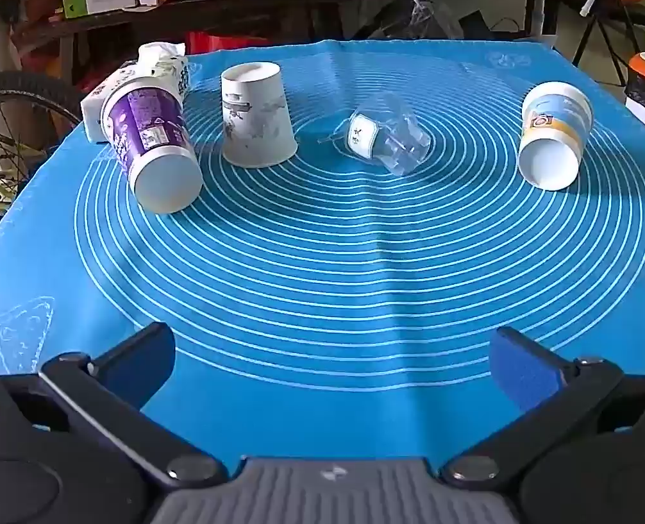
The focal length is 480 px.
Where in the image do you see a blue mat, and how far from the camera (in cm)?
(335, 257), 30.4cm
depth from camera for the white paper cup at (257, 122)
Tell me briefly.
Close to 37.3cm.
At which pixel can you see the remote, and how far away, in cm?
I can't find the remote in this picture.
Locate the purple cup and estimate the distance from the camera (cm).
(152, 145), 32.2cm
